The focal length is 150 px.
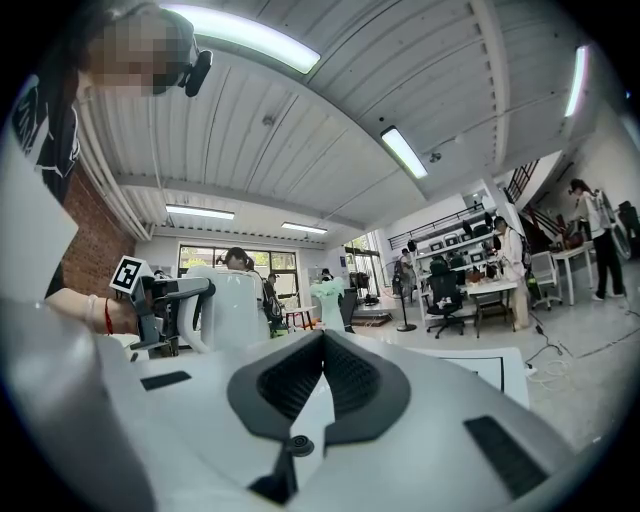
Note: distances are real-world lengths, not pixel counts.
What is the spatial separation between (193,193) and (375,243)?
5.651m

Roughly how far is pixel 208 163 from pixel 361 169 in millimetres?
2353

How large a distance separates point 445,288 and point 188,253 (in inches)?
227.35

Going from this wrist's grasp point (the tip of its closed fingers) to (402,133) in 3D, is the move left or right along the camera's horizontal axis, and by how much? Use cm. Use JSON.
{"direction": "right", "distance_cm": 109.7}

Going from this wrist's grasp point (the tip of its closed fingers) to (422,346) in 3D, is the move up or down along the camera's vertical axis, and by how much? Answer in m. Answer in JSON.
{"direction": "down", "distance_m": 1.241}

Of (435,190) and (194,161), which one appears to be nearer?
(194,161)

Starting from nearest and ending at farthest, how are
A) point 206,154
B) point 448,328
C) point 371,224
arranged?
point 206,154 < point 448,328 < point 371,224

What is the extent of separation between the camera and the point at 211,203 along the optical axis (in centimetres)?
245.3

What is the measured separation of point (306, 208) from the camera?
3.207 m

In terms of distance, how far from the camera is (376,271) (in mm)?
5461

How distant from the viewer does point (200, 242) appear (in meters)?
3.384

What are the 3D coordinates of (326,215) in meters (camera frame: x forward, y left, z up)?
(3.548, -0.085, 0.974)

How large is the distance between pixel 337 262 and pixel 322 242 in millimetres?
901

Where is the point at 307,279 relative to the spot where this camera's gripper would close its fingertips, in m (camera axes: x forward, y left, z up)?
(4.434, 0.465, -0.667)

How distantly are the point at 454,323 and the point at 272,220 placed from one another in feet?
14.218

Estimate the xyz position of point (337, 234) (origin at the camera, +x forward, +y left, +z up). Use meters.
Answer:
(4.939, -0.481, 0.711)

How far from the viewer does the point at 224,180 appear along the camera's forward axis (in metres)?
2.012

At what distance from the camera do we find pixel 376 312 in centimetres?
394.5

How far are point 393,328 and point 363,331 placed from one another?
68.1cm

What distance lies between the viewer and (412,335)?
219.6 centimetres

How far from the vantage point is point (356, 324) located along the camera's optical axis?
3.784 m

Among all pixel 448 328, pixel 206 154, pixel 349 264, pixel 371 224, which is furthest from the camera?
pixel 349 264

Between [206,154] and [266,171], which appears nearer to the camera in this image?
[206,154]

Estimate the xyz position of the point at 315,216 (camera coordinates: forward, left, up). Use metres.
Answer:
(3.352, 0.170, 0.897)

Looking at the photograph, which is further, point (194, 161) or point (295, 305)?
point (295, 305)

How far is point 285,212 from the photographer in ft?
9.604

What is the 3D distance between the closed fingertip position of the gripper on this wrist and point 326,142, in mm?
2249
